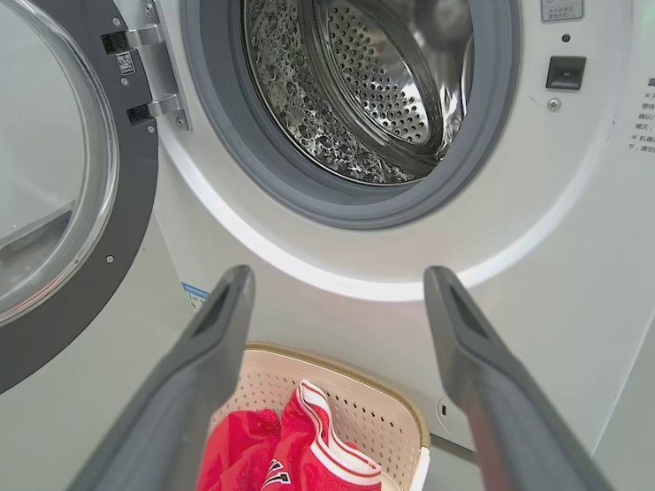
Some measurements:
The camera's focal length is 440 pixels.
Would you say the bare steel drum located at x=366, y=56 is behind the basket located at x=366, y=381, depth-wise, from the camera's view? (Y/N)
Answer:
Y
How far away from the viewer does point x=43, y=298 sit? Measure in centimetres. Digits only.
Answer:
37
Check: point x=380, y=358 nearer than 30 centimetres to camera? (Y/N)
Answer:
N
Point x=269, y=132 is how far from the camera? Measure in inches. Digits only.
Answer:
19
